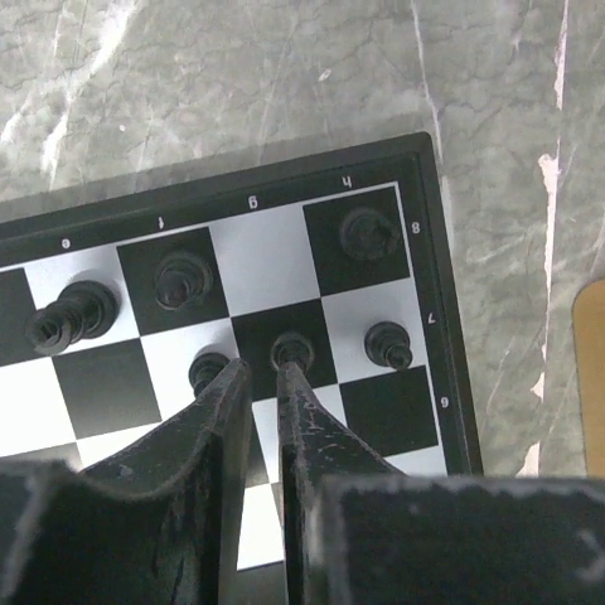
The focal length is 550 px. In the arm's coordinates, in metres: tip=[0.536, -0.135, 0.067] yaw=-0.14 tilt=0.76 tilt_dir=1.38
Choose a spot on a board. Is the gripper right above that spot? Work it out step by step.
Board: at (6, 403)
Going straight down, the gripper lands at: (263, 341)
Error right in the picture ≈ -0.090 m
Error up in the picture ≈ -0.023 m
Picture right, in the arm's axes = (cos(yaw), sin(yaw)) = (cos(-0.14), sin(-0.14)) = (0.990, -0.140)
Picture up, in the arm's axes = (-sin(yaw), cos(yaw)) = (0.140, 0.990)
Move = error right × picture right + error up × picture up = -0.090 × (0.990, -0.140) + (-0.023) × (0.140, 0.990) = (-0.092, -0.010) m
New position = tip + move = (0.536, -0.135) + (-0.092, -0.010) = (0.444, -0.145) m
Distance to move = √((-0.092)² + (-0.010)²) = 0.093 m
Lined up (within 0.02 m)? 0.093 ≥ 0.02, so no
